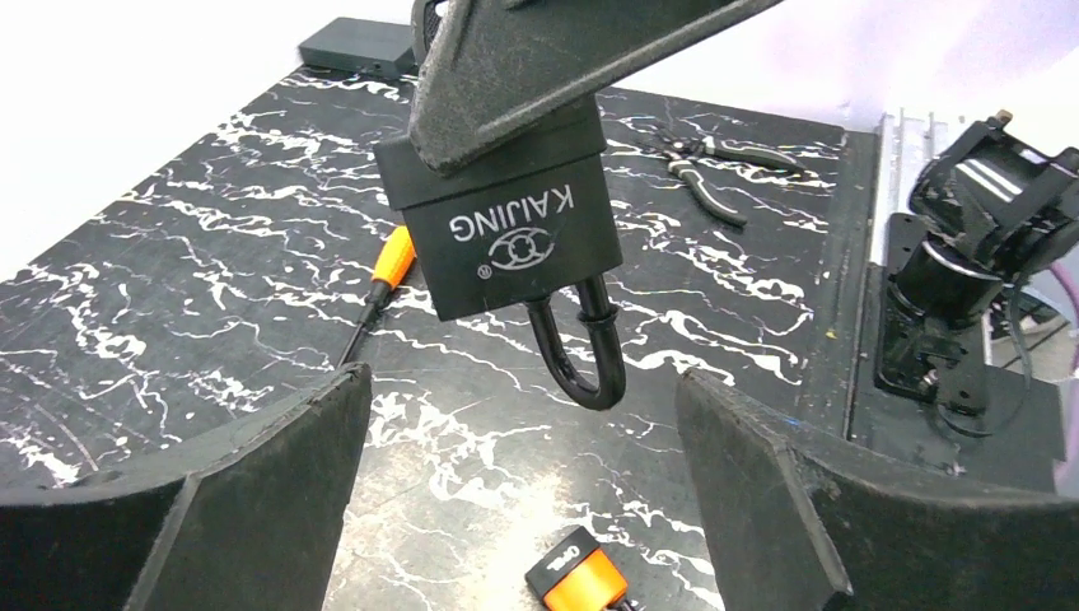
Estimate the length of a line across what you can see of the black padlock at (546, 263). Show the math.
Real size ~ 5.0 cm
Opposite edges: (429, 288), (618, 248)
Apparent size = sqrt((618 - 429)**2 + (288 - 248)**2) = 193 px
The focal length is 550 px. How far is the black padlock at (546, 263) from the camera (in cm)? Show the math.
Depth = focal length * real size / apparent size = 550 * 5.0 / 193 = 14.2 cm
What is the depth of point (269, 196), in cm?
58.0
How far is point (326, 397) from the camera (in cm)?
11.8
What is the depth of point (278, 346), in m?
0.451
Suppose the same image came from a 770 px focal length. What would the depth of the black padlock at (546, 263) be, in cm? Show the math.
Depth = focal length * real size / apparent size = 770 * 5.0 / 193 = 19.9 cm
